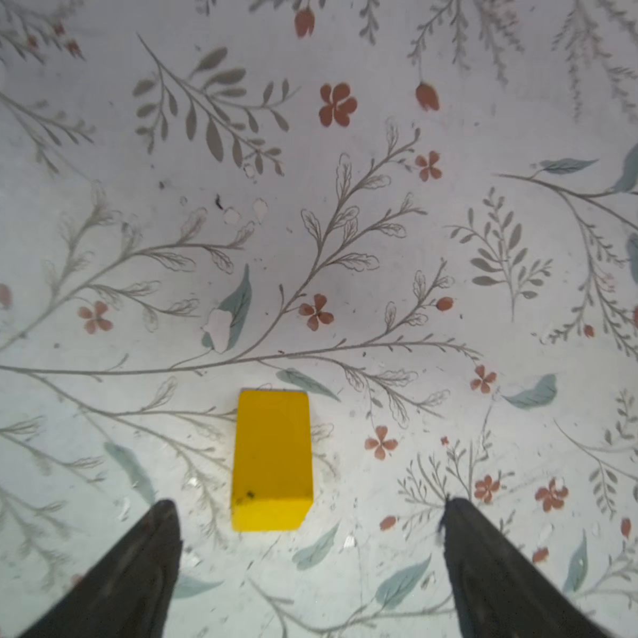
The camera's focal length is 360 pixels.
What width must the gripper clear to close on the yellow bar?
Around 1.1 inches across.
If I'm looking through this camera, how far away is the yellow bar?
5.3 inches from the camera.
